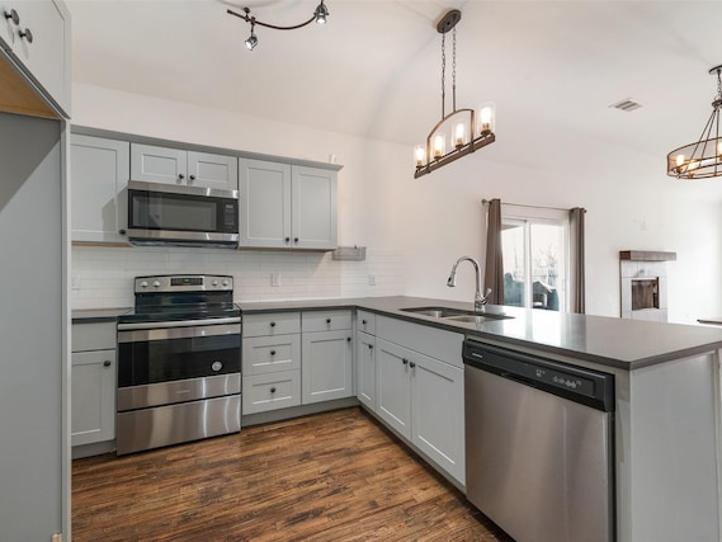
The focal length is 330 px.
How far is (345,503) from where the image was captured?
1.73m

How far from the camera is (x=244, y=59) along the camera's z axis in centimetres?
256

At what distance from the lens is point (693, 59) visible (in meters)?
2.86

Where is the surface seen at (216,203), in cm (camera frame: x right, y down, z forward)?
(-116, -54, 256)

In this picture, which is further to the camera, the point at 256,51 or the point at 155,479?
the point at 256,51

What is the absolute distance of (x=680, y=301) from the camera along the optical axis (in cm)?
640

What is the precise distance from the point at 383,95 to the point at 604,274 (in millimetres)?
4598

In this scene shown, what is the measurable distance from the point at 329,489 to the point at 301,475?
22 centimetres

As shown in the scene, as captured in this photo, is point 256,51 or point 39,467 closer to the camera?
point 39,467

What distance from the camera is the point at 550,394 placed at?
1299 millimetres

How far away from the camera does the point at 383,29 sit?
2.39m

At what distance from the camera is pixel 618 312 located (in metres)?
5.50

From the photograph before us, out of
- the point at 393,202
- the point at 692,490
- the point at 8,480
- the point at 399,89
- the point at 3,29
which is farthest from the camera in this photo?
the point at 393,202

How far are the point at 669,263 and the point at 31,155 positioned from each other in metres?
8.44

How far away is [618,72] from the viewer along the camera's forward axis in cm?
300

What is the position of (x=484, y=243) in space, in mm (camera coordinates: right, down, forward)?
(1570, -362, 4321)

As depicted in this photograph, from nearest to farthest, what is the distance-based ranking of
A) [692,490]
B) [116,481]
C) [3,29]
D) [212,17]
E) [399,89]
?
1. [3,29]
2. [692,490]
3. [116,481]
4. [212,17]
5. [399,89]

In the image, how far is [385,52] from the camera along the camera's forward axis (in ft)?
8.60

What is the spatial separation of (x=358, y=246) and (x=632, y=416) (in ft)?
8.96

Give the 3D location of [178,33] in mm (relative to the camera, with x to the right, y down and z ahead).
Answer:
(-1314, -1700, 2275)

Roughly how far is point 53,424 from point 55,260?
534 millimetres

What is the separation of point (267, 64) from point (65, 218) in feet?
7.26

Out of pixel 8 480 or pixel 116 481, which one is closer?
pixel 8 480
